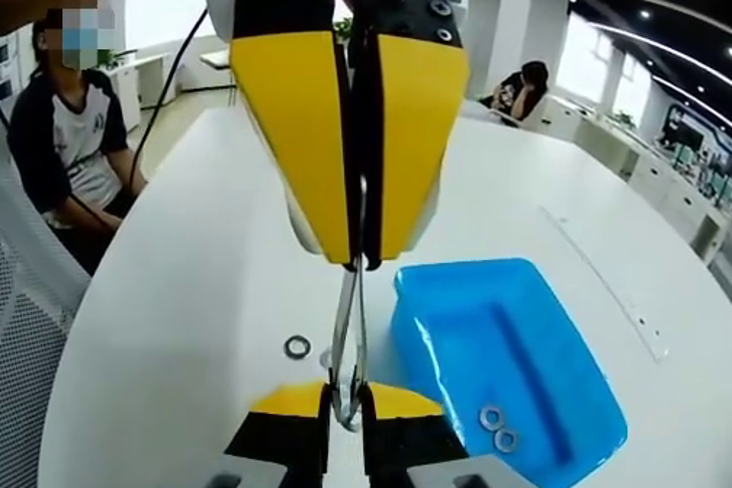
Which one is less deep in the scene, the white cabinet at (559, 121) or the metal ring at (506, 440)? The metal ring.
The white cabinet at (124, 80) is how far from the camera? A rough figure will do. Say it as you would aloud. Two hundred seventeen centimetres.
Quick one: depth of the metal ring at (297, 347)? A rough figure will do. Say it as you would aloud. Twenty centimetres.
